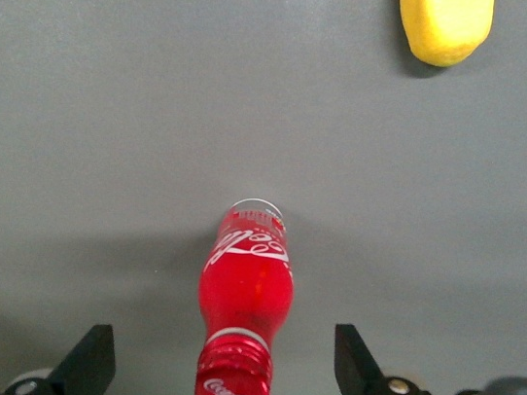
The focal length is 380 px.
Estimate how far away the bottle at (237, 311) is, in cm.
17.9
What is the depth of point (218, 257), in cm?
19.6
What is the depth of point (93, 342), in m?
0.122
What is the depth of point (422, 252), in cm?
30.9
